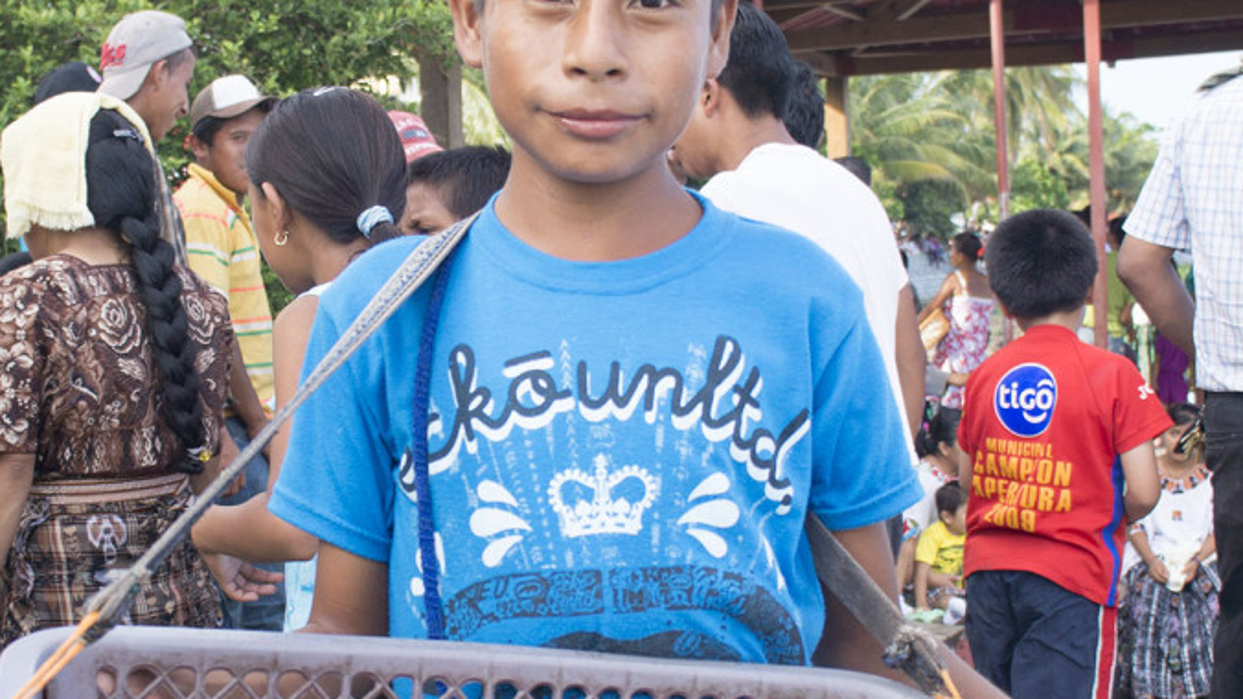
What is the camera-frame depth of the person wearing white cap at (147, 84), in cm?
422.3
